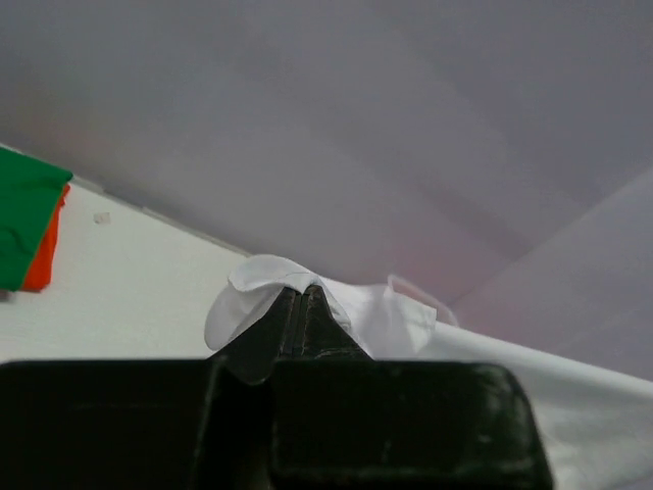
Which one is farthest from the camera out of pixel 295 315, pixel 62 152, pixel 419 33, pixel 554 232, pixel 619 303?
pixel 554 232

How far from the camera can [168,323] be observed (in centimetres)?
62.9

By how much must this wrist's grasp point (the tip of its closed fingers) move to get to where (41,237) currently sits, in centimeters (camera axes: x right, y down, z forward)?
(-35.6, -3.2, 36.7)

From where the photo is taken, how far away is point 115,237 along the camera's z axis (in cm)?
66.3

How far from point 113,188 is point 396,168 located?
53.5 cm

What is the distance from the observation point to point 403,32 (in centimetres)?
60.6

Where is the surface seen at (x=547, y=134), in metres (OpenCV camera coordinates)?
(0.443, -0.222, 0.769)

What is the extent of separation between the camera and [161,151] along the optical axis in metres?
0.697

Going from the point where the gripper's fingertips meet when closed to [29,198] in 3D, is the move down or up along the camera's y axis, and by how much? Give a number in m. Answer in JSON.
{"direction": "up", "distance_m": 0.084}

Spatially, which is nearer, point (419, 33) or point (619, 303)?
point (419, 33)

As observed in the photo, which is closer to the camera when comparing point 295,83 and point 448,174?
point 295,83

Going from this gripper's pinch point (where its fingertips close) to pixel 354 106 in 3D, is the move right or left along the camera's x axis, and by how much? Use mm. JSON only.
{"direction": "right", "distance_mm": 66}

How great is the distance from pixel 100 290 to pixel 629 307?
96.1cm

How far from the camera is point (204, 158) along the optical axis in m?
0.718

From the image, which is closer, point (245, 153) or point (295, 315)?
point (295, 315)

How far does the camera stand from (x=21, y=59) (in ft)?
1.870

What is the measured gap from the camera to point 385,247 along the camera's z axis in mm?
935

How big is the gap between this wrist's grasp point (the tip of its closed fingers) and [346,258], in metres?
0.801

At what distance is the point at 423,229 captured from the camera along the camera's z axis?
2.983 ft

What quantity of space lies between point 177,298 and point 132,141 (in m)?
0.278

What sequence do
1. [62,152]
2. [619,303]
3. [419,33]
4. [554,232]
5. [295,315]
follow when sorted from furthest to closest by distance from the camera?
[554,232]
[619,303]
[62,152]
[419,33]
[295,315]

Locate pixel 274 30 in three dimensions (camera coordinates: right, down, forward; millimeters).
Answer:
(-64, -321, 584)

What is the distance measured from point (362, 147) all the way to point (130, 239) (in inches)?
17.38

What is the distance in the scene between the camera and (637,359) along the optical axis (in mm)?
744

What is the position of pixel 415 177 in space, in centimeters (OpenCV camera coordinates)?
(19.5, -14.4, 80.4)

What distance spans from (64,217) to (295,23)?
462mm

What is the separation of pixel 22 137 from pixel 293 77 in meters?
0.454
